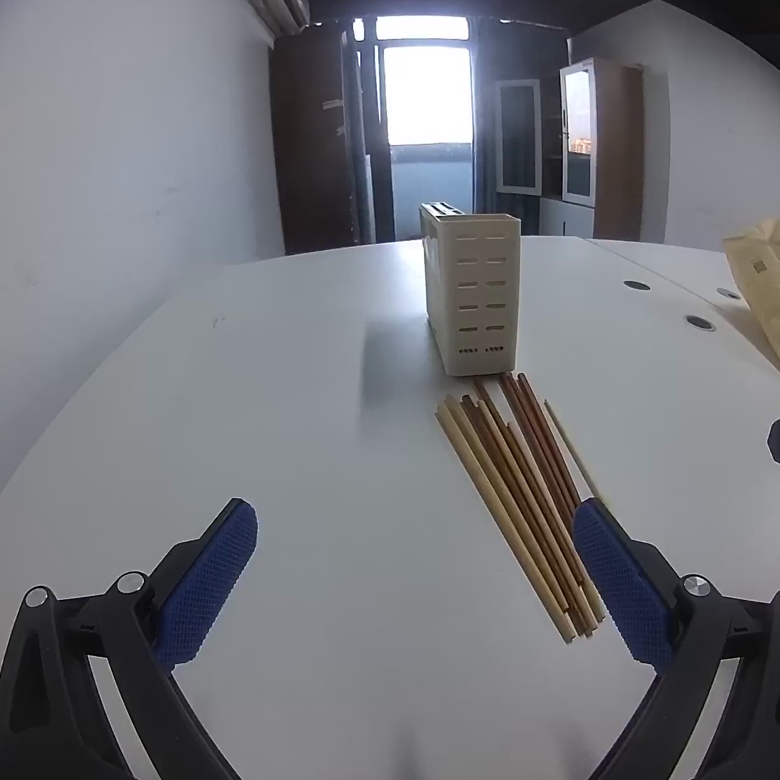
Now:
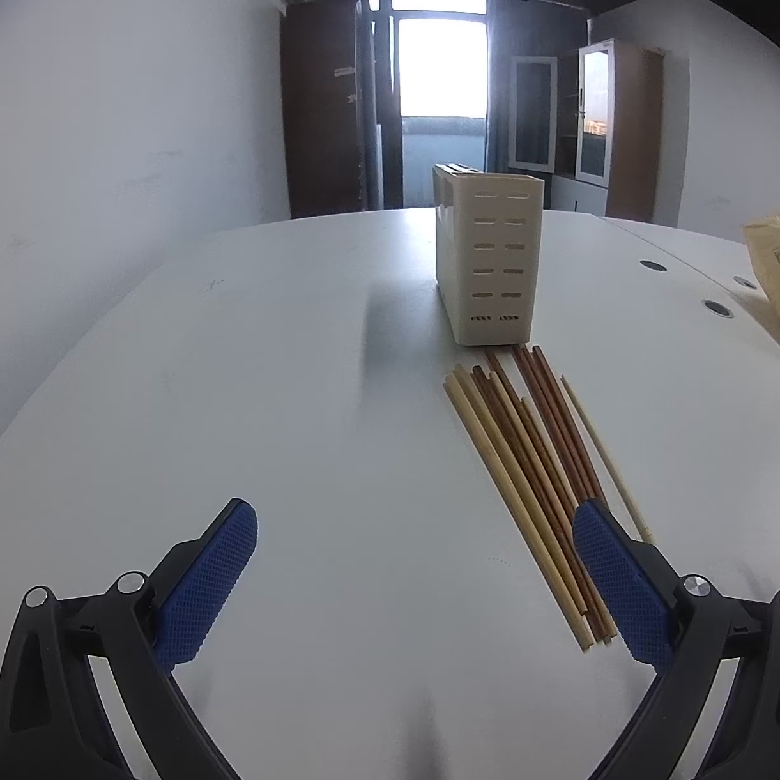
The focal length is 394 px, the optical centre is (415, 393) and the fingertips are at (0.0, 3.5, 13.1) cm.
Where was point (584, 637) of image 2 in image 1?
[567, 631]
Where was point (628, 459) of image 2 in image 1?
[606, 475]
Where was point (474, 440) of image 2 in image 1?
[464, 463]
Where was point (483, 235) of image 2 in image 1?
[466, 274]
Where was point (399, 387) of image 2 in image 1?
[393, 415]
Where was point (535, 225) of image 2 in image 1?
[514, 262]
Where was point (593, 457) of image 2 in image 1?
[574, 475]
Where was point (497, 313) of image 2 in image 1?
[483, 345]
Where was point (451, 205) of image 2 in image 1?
[437, 243]
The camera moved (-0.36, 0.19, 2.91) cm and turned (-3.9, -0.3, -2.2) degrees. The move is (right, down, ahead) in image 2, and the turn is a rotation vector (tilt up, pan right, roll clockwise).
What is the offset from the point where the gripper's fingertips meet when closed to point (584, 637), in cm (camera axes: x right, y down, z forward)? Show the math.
Same point in image 1: (567, 631)
Lens distortion: noticeable, but triangulation still works here
With the camera's turn undone = (567, 631) rotated by (3.9, 0.3, 2.2) degrees = (555, 602)
Disparity in y = 602 - 637 = -35 px
Pixels from centre = 602 - 393 = 209 px
Depth = (focal length * move down - pixels from centre * move ahead) / disparity = (394 * 0.19 - 209 * 2.91) / (-35) = (74.86 - 608.19) / (-35) = -533.33 / (-35) = 15.2 cm
Right of the camera ~ 8.3 cm
Down from the camera ~ 11.9 cm
Offset = (right, down, depth) - fingertips = (8.3, 11.9, 15.2) - (0.0, 3.5, 13.1) = (8.3, 8.4, 2.1) cm
Between the fingers? no
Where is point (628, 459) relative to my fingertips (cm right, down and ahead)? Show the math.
Same point in image 1: (606, 475)
Lens distortion: too large to triangulate
Estimated depth ~ 24.3 cm
Right of the camera ~ 14.9 cm
Down from the camera ~ 4.6 cm
Offset = (right, down, depth) - fingertips = (14.9, 4.6, 24.3) - (0.0, 3.5, 13.1) = (14.9, 1.1, 11.2) cm
Between the fingers? no
